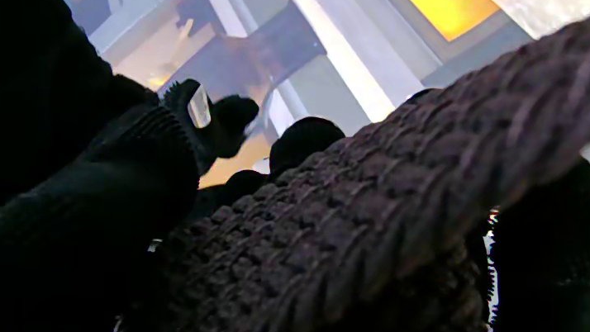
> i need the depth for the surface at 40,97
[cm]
15 centimetres
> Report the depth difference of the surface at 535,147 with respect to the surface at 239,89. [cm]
-56 centimetres
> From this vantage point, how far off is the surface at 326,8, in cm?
60 centimetres
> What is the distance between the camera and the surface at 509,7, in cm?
45 centimetres
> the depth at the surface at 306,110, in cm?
55 centimetres
